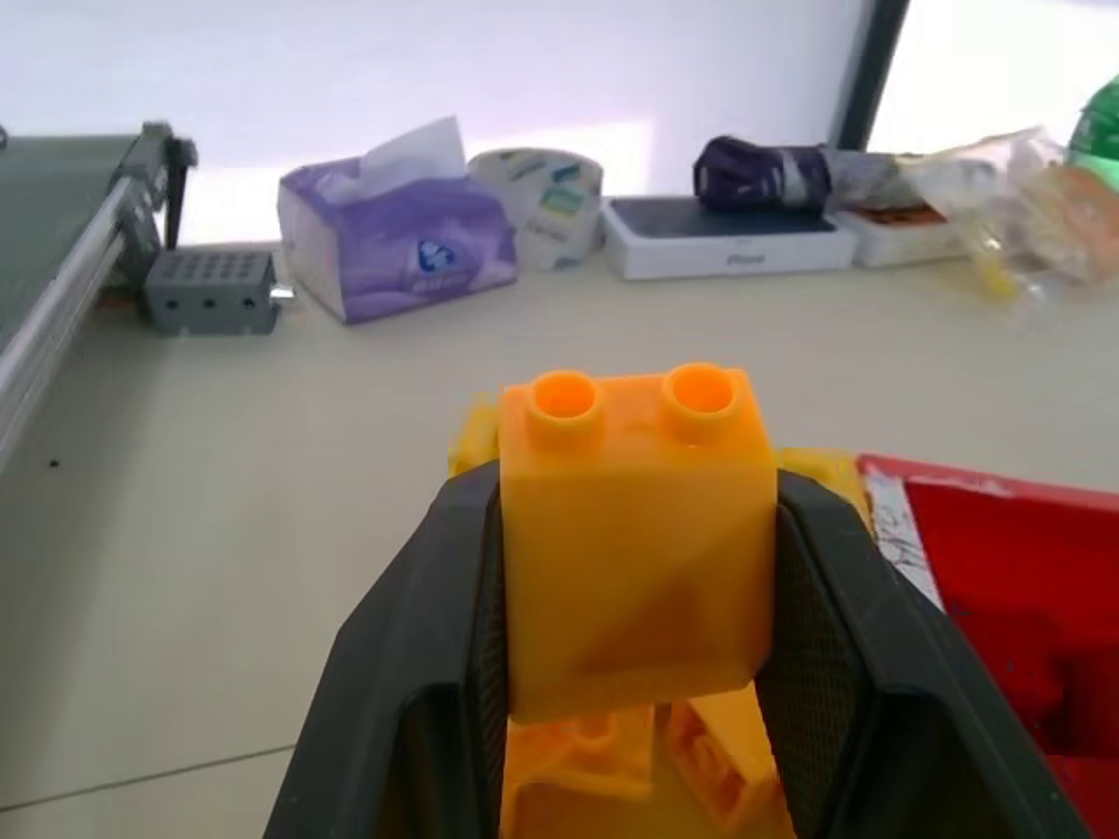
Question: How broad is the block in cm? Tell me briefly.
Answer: Just about 3.1 cm.

